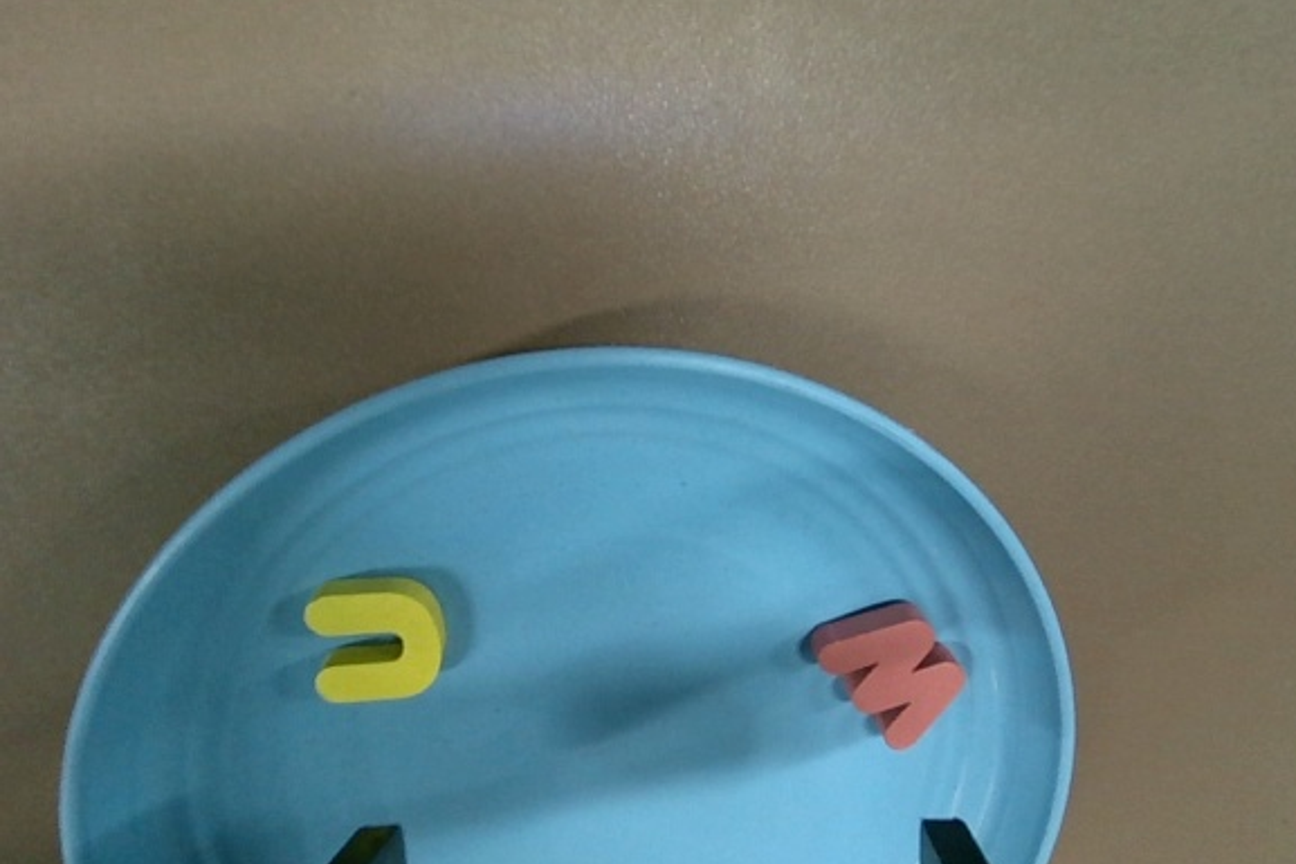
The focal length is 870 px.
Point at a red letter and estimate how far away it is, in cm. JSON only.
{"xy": [892, 674], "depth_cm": 18.9}
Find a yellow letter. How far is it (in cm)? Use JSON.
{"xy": [423, 642], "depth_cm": 16.8}
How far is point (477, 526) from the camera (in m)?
0.17
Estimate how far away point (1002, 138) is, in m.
0.17
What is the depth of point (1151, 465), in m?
0.20
